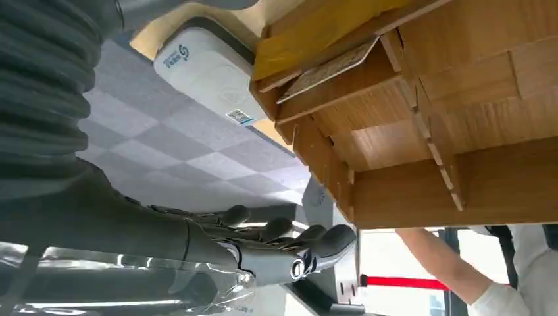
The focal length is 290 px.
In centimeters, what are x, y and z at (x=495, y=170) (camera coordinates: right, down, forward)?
(16.8, 0.8, 21.9)

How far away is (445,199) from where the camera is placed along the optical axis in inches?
9.20

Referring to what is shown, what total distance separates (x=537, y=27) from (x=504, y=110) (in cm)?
7.3

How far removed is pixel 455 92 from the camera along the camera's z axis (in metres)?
0.193

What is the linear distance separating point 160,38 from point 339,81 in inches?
7.08

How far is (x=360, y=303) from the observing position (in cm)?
131.7

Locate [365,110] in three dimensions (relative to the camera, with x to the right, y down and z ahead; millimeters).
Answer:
(68, -39, 225)

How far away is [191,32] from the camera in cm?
22.8

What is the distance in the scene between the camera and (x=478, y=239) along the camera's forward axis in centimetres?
293.1

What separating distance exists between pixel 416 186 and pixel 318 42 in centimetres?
15.7

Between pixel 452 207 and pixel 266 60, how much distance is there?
0.188 meters

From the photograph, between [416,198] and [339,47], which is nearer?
[339,47]

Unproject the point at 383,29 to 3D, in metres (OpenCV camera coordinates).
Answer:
(0.055, -0.069, 0.150)

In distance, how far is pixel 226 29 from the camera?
0.242m

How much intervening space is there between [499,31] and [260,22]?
6.57 inches

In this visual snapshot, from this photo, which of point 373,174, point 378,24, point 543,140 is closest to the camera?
point 378,24

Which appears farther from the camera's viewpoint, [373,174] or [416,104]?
[373,174]

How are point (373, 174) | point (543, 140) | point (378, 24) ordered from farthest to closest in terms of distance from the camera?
point (373, 174) → point (543, 140) → point (378, 24)

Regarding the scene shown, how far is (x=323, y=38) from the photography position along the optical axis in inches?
7.16

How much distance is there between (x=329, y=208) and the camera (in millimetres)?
1356

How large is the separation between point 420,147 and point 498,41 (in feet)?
0.372

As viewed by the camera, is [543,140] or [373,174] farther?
[373,174]

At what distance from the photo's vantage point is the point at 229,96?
28.7 centimetres
